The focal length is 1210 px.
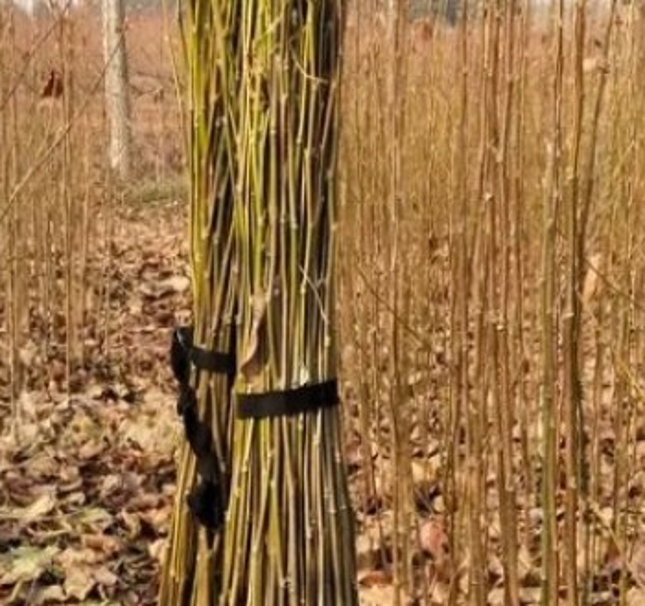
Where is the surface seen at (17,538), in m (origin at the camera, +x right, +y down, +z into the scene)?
(-0.67, 0.52, 2.60)

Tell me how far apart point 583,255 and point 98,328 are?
3295 millimetres

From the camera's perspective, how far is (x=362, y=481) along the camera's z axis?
8.67ft

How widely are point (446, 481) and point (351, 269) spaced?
2.59 feet

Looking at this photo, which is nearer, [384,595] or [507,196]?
[507,196]

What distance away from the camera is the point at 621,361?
196 centimetres

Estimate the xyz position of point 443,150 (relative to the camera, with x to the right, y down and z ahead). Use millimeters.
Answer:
(303, -380, 3136)

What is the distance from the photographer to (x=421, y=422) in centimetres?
319

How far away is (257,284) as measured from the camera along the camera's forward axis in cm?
105

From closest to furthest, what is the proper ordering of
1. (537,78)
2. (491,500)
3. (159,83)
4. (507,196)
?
(507,196)
(491,500)
(537,78)
(159,83)

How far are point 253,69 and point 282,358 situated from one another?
9.6 inches

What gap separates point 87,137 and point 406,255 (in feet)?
8.14

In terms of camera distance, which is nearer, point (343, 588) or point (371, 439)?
point (343, 588)

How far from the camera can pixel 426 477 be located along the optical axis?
8.75ft

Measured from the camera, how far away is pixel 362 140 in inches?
103

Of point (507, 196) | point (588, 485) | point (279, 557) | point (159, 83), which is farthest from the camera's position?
point (159, 83)

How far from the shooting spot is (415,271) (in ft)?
10.3

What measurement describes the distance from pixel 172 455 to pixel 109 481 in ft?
0.88

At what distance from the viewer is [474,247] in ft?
6.73

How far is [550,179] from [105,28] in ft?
20.4

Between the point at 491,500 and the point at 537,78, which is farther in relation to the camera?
the point at 537,78

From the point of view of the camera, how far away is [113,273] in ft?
16.1

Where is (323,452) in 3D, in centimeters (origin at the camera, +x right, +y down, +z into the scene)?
(0, 13, 105)
